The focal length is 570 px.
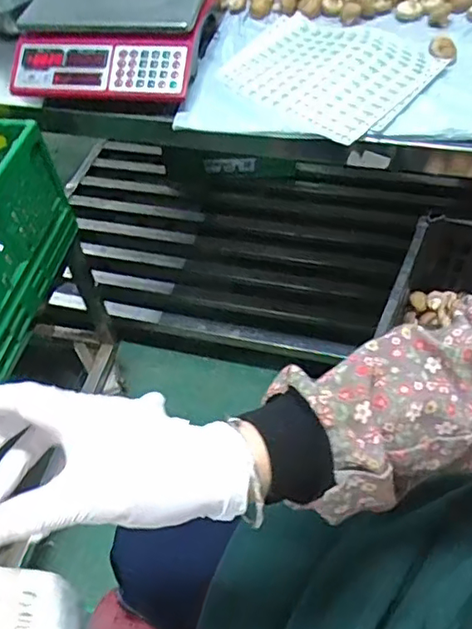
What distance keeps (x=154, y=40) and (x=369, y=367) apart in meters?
0.739

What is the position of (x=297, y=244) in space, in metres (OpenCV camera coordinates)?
(0.172, -0.194, 1.588)

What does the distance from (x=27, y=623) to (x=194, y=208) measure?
1.483 metres

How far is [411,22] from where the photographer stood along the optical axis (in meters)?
0.958

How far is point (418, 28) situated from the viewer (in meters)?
0.953

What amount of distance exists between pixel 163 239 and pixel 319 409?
136.1 centimetres

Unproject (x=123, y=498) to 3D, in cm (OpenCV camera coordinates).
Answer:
(-5.7, 9.4, 29.3)

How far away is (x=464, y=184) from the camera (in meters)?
0.869

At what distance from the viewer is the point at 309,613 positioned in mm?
460

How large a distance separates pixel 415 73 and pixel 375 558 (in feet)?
2.338

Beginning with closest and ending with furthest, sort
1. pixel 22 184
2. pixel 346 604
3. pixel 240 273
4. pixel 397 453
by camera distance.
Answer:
1. pixel 397 453
2. pixel 346 604
3. pixel 22 184
4. pixel 240 273

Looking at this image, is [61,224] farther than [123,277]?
No

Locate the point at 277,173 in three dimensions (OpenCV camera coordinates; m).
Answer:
(0.123, -0.414, 1.664)

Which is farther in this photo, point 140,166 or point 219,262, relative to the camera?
point 140,166

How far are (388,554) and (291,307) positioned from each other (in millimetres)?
1032

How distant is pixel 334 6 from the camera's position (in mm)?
1016

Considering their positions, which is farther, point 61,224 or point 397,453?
point 61,224

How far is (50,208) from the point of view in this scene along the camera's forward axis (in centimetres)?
97.2

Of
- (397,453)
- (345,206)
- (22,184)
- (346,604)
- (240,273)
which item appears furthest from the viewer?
(345,206)

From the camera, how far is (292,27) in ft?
3.239

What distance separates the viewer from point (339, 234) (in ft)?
5.208

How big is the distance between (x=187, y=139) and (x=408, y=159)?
34.7 centimetres

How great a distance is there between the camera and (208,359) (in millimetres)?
1492
